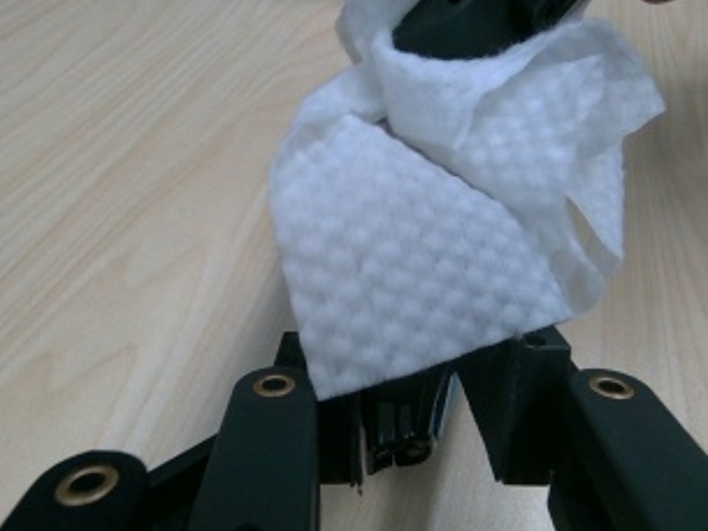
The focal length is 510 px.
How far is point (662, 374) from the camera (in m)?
0.142
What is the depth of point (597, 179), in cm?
8.6
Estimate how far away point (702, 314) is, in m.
0.156
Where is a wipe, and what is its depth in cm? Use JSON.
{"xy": [446, 170], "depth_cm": 8.3}
